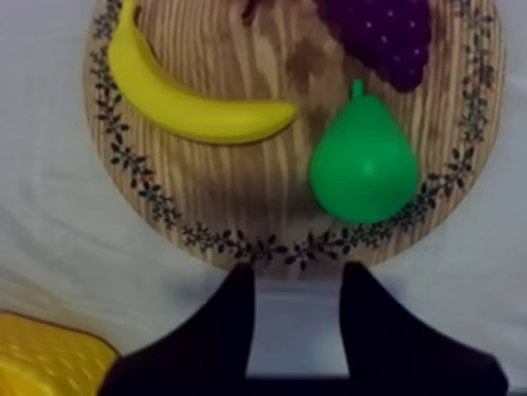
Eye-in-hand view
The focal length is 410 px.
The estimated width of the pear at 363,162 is 0.072 metres.
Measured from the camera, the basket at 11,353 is 0.270 metres away.
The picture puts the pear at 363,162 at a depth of 0.247 metres.
